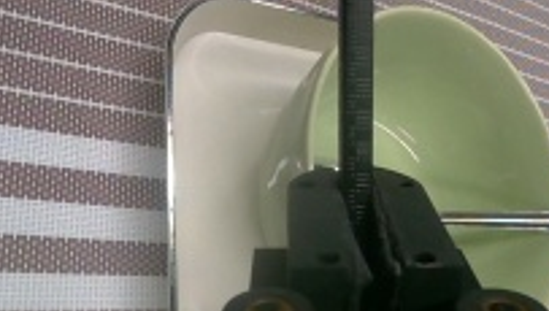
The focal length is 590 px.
### Camera-to-point [331, 9] range?
I'd say 27.0 cm.

### How far does the camera sit from point [323, 260]?
I'd estimate 8.2 cm.

### Range to point [141, 98]?
The depth is 21.2 cm.

### Give me the range from the camera to point [420, 217].
Depth: 9.1 cm.

### how far apart point [236, 1] and point [141, 98]
About 5.1 cm, straight-line.

### What's the range from the camera to point [236, 1]?
Its depth is about 22.2 cm.

